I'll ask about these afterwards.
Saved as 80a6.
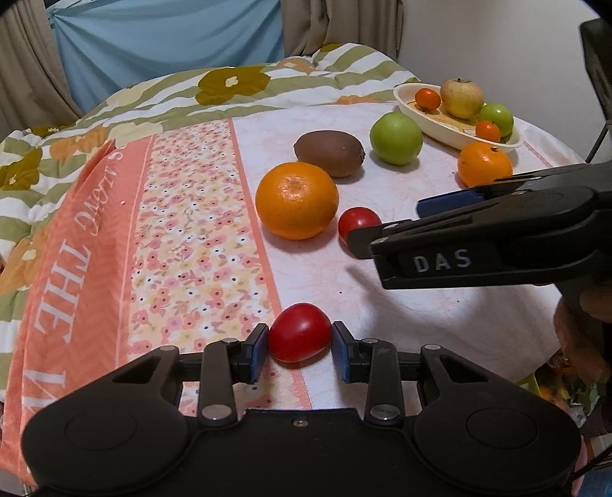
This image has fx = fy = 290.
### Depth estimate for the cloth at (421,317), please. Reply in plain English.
From the lens, the cloth at (421,317) is about 17.0 centimeters away.

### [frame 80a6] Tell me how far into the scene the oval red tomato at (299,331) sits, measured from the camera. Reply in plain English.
The image puts the oval red tomato at (299,331) at a depth of 13.9 centimeters.

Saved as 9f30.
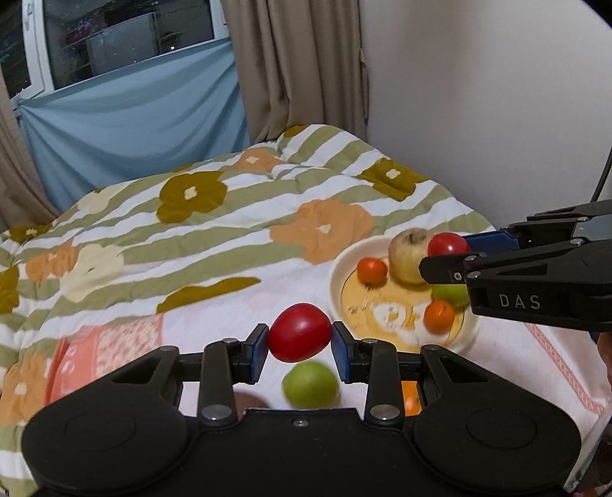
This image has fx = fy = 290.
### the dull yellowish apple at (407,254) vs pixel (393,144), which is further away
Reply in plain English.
Comparing pixel (393,144) and the dull yellowish apple at (407,254), the more distant object is pixel (393,144).

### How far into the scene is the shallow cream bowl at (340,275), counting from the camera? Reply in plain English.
The shallow cream bowl at (340,275) is at a depth of 36.1 centimeters.

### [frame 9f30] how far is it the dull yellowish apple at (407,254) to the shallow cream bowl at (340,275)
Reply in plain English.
The distance separating the dull yellowish apple at (407,254) and the shallow cream bowl at (340,275) is roughly 8.9 centimeters.

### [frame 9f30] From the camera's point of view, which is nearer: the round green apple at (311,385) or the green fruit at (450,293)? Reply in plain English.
Comparing the round green apple at (311,385) with the green fruit at (450,293), the nearer to the camera is the round green apple.

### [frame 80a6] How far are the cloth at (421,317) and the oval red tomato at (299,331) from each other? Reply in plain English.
Measured in 3D, the distance from the cloth at (421,317) to the oval red tomato at (299,331) is 8.4 centimeters.

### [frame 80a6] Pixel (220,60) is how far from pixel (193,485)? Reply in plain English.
The direct distance between pixel (193,485) and pixel (220,60) works out to 160.4 centimeters.

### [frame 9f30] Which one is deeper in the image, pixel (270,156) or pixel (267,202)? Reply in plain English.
Measured from the camera, the farther of pixel (267,202) and pixel (270,156) is pixel (270,156).

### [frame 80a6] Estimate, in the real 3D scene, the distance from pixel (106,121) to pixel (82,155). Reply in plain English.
The Euclidean distance from pixel (106,121) to pixel (82,155) measures 20.0 centimeters.

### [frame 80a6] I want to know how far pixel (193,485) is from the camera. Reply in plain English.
Pixel (193,485) has a depth from the camera of 3.8 centimeters.

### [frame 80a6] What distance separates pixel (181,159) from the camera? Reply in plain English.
The camera sees pixel (181,159) at a depth of 28.5 centimeters.

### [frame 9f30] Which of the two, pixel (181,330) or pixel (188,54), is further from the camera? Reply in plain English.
Of pixel (181,330) and pixel (188,54), the more distant from the viewpoint is pixel (188,54).

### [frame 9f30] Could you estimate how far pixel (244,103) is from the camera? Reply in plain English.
By my estimate, pixel (244,103) is 112.5 centimeters from the camera.

